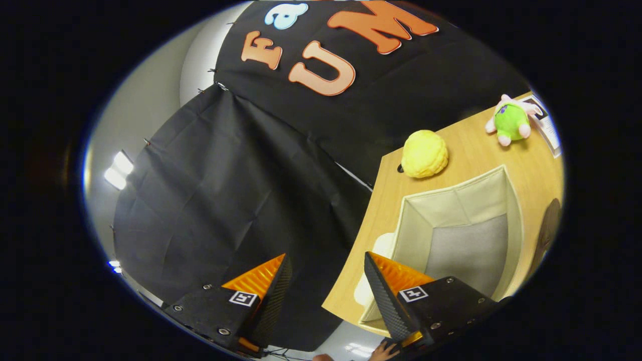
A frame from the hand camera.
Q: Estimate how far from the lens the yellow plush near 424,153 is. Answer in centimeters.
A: 39.3 cm.
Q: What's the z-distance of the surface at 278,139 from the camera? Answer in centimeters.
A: 88.7 cm.
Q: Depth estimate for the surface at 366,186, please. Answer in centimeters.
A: 107.8 cm.
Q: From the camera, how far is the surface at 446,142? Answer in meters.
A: 0.450 m.
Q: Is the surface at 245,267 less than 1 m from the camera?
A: Yes.
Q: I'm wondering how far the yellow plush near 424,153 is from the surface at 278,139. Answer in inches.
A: 30.3 in.
